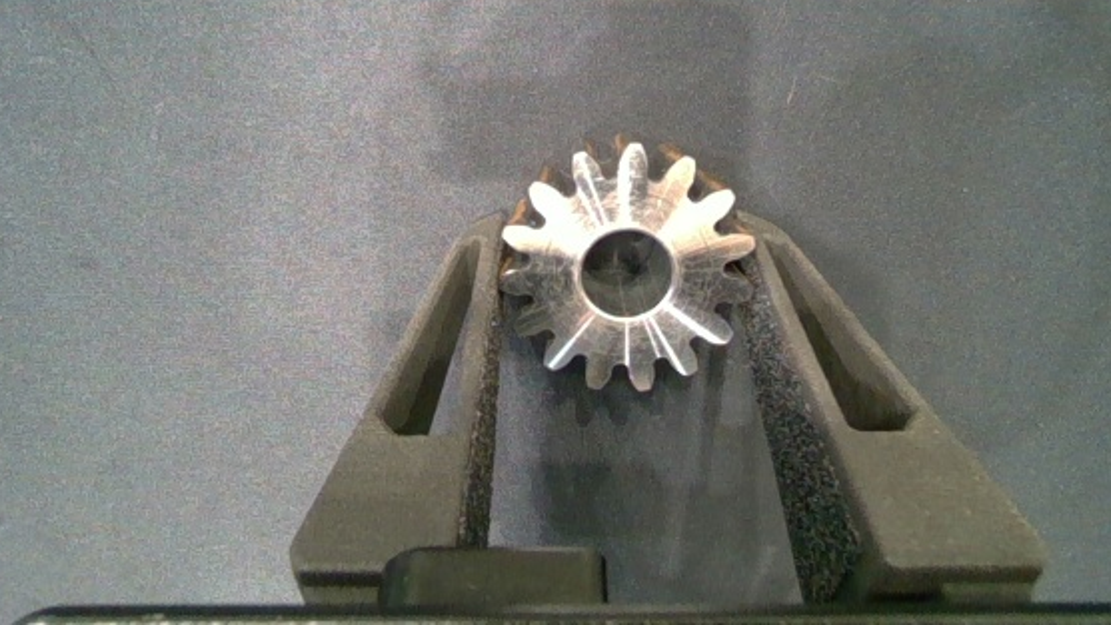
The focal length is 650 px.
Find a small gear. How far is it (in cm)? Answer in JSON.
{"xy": [620, 274], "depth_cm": 11.2}
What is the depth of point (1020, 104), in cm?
11.9
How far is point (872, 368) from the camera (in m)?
0.085
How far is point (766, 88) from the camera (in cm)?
11.9
